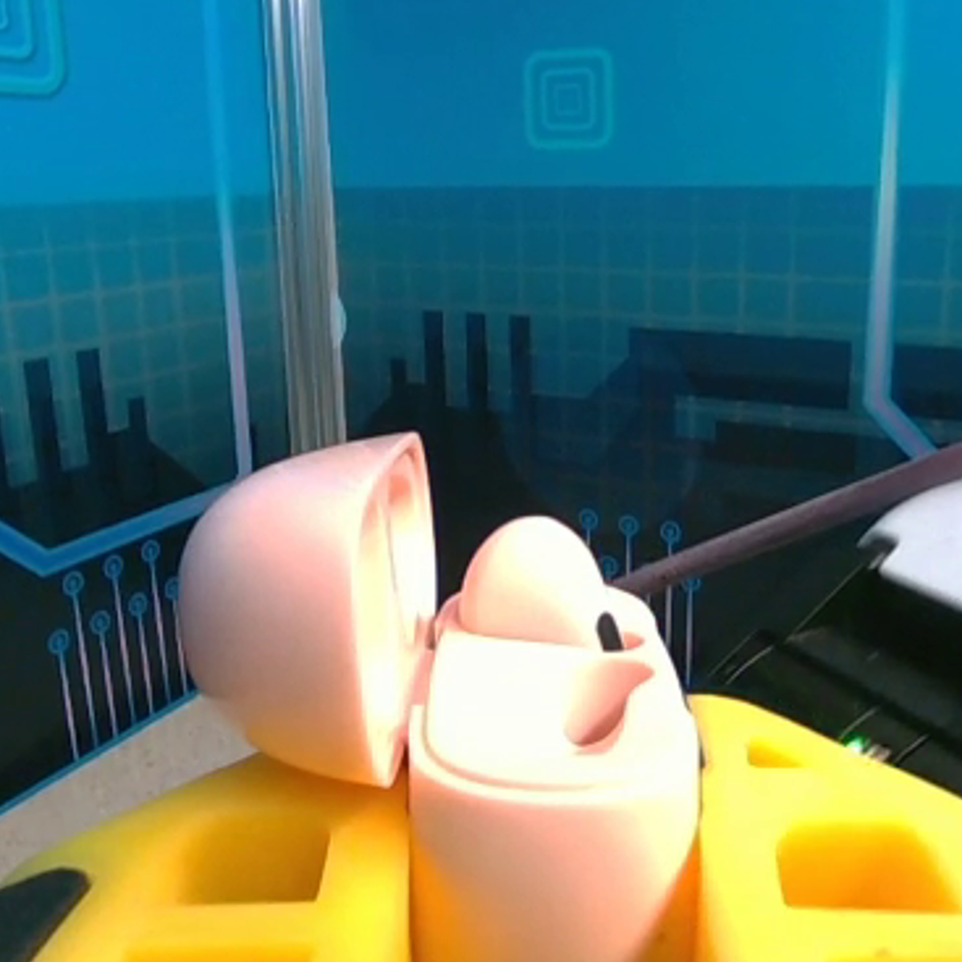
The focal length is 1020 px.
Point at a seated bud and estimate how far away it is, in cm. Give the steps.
Position in the image: (533, 583)
Endpoints: (468, 571), (606, 587)
Size in the image = sqrt((606 - 468)^2 + (587 - 571)^2) = 139 px
Physical size: about 1.2 cm
Distance from the camera = focal length * physical size / size in the image = 1020 * 1.2 / 139 = 8.8 cm
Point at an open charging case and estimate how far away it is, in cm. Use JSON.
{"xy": [557, 769], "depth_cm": 6.4}
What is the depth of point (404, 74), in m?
0.85
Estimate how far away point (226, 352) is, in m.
0.87
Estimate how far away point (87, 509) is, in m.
0.76
